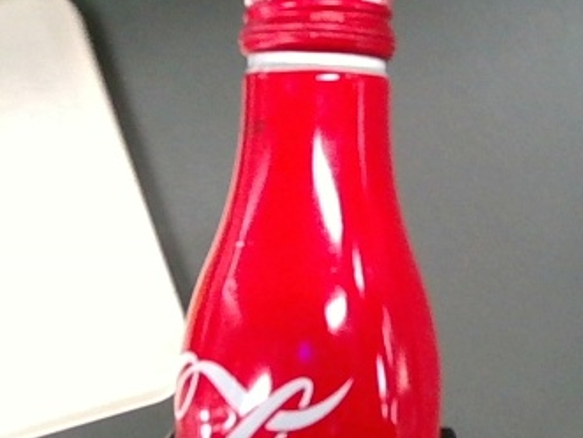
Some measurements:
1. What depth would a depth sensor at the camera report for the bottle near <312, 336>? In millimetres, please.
The camera is 108 mm from the bottle near <312, 336>.
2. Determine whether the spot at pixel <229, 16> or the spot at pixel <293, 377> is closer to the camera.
The closer one is the spot at pixel <293, 377>.
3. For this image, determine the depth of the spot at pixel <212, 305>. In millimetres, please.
I'd say 116 mm.
